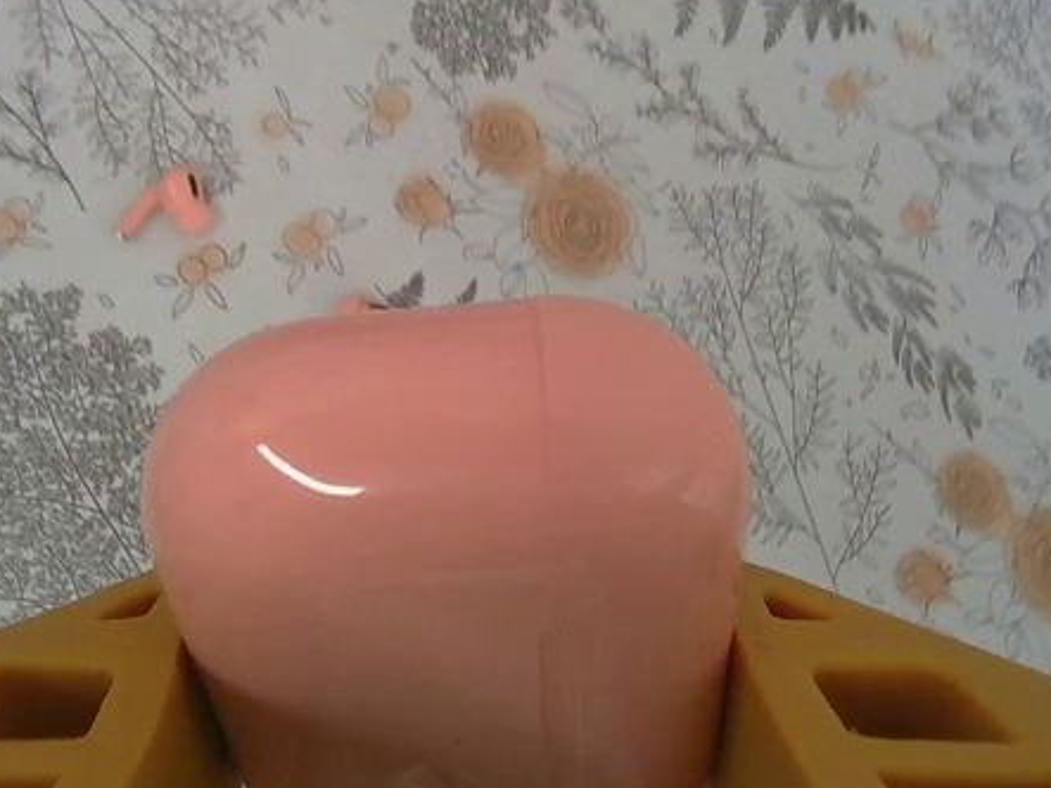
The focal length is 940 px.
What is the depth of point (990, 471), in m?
0.346
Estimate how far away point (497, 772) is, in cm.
6.8
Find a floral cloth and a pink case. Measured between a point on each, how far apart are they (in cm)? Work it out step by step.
Floral cloth: at (753, 24), depth ≈ 37.7 cm
Pink case: at (447, 535), depth ≈ 5.9 cm
Difference across the image ≈ 16.6 cm
Depth difference = 37.7 − 5.9 = 31.8 cm
Total distance = √(difference across the image² + depth difference²) = √(16.6² + 31.8²) = 35.9 cm
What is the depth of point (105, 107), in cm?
31.6
